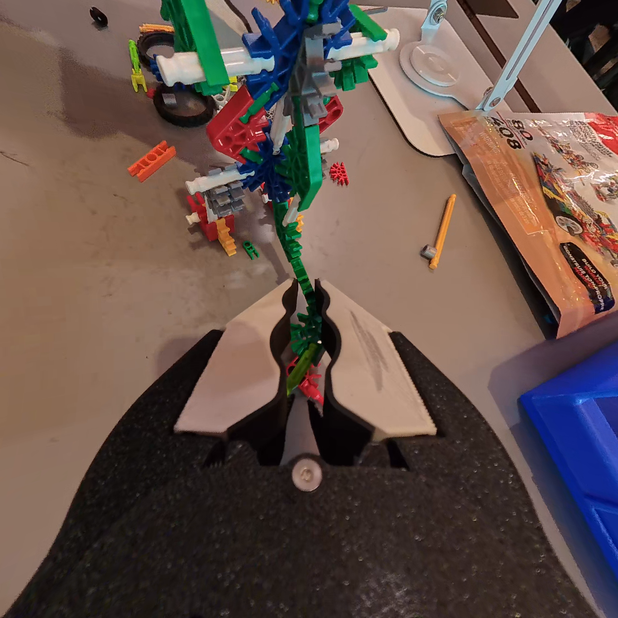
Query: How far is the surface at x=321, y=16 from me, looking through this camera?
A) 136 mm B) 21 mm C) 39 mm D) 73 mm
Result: D
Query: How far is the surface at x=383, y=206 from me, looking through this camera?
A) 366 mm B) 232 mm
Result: B
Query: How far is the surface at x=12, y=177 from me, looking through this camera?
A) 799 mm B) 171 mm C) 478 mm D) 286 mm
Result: B
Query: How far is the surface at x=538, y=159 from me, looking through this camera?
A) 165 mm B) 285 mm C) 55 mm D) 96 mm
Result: B
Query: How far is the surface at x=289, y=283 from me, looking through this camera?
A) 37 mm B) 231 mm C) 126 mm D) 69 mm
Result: C
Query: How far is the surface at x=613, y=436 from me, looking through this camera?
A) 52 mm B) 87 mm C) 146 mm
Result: C
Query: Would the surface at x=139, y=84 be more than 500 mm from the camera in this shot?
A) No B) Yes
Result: A
